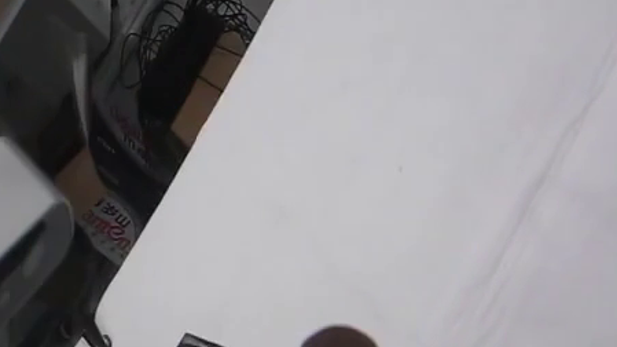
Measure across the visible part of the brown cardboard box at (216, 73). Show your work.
Actual size ≈ 29.7 cm
Opposite edges: (179, 138), (238, 36)
Size in the image = √((238 − 179)² + (138 − 36)²) = 118 px
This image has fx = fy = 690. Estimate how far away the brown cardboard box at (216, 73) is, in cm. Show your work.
Depth = focal length × actual size ÷ size in the image = 690 × 29.7 ÷ 118 = 173.7 cm
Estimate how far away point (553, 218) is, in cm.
40.5
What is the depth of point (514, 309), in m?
0.395
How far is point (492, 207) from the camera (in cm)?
43.3
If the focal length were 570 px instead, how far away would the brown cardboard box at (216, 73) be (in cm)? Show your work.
Depth = focal length × actual size ÷ size in the image = 570 × 29.7 ÷ 118 = 143.5 cm
